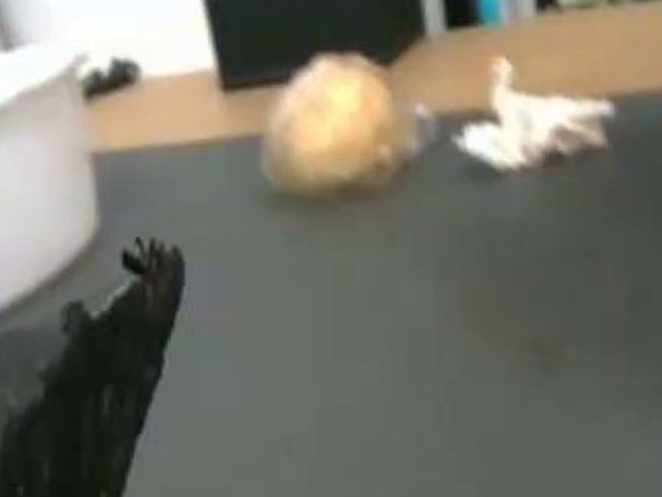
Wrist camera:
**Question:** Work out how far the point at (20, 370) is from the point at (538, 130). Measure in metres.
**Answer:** About 0.380 m

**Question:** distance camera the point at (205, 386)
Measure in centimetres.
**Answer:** About 34.2 cm

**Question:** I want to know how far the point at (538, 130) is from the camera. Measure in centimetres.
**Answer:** About 43.2 cm

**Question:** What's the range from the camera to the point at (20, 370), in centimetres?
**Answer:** About 9.1 cm

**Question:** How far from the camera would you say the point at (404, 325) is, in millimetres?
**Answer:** About 340 mm

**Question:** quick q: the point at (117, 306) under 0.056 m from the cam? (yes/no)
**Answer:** No

